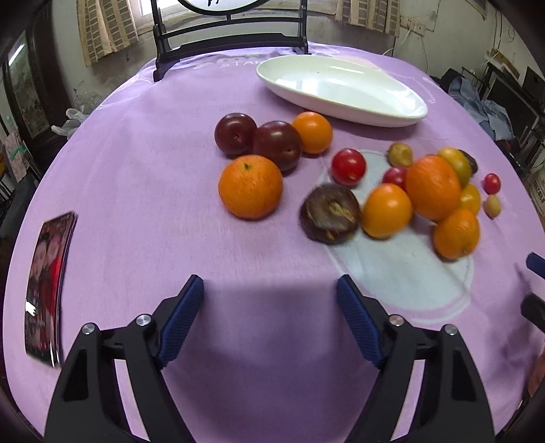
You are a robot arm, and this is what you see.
Prompt: gripper aperture needed for the big orange seen at column 250, row 185?
Response: approx. 41 millimeters

Prompt: Along the viewing direction, how far away is the white plate seen at column 351, row 91?
Response: approx. 259 millimeters

Prompt: If you measured straight from the brown chestnut-like fruit seen at column 330, row 211 to the white plate seen at column 351, row 91 with a ruler, what would you get?
Response: approx. 253 millimeters

